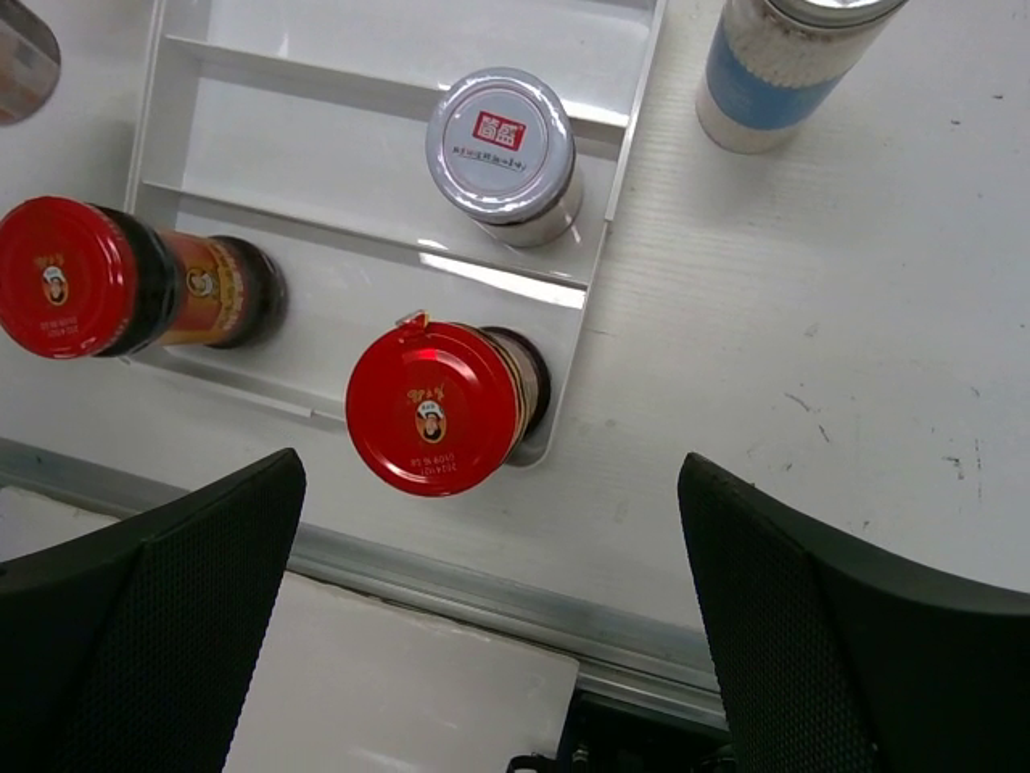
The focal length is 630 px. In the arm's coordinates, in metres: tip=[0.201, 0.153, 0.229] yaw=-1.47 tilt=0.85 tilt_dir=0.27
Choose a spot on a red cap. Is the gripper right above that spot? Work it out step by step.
Red cap: pixel (430, 390)
Spot straight below the gripper: (575, 404)
Gap right in the picture: about -0.039 m
Gap up in the picture: about 0.014 m
Picture right, in the arm's axes = (cos(yaw), sin(yaw)) = (cos(-1.47), sin(-1.47)) = (0.101, -0.995)
Picture up, in the arm's axes = (-sin(yaw), cos(yaw)) = (0.995, 0.101)
Move = gap right * picture right + gap up * picture up = -0.039 * (0.101, -0.995) + 0.014 * (0.995, 0.101) = (0.010, 0.040) m
Target = tip + move = (0.201, 0.153) + (0.010, 0.040) = (0.211, 0.193) m
Distance to move = sqrt(0.010^2 + 0.040^2) = 0.041 m
Lined up (within 0.02 m)? 0.041 >= 0.02, so no
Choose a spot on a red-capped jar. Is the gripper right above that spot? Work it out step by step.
Red-capped jar: pixel (94, 282)
Spot straight below the gripper: (575, 404)
Gap right in the picture: about -0.181 m
Gap up in the picture: about 0.056 m
Picture right, in the arm's axes = (cos(yaw), sin(yaw)) = (cos(-1.47), sin(-1.47)) = (0.101, -0.995)
Picture up, in the arm's axes = (-sin(yaw), cos(yaw)) = (0.995, 0.101)
Move = gap right * picture right + gap up * picture up = -0.181 * (0.101, -0.995) + 0.056 * (0.995, 0.101) = (0.037, 0.186) m
Target = tip + move = (0.201, 0.153) + (0.037, 0.186) = (0.238, 0.339) m
Distance to move = sqrt(0.037^2 + 0.186^2) = 0.190 m
Lined up (within 0.02 m)? 0.190 >= 0.02, so no
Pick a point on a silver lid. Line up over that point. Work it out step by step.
Silver lid: pixel (499, 136)
Spot straight below the gripper: (575, 404)
Gap right in the picture: about -0.022 m
Gap up in the picture: about 0.117 m
Picture right, in the arm's axes = (cos(yaw), sin(yaw)) = (cos(-1.47), sin(-1.47)) = (0.101, -0.995)
Picture up, in the arm's axes = (-sin(yaw), cos(yaw)) = (0.995, 0.101)
Move = gap right * picture right + gap up * picture up = -0.022 * (0.101, -0.995) + 0.117 * (0.995, 0.101) = (0.114, 0.034) m
Target = tip + move = (0.201, 0.153) + (0.114, 0.034) = (0.315, 0.187) m
Distance to move = sqrt(0.114^2 + 0.034^2) = 0.119 m
Lined up before moving (within 0.02 m)? 0.119 >= 0.02, so no
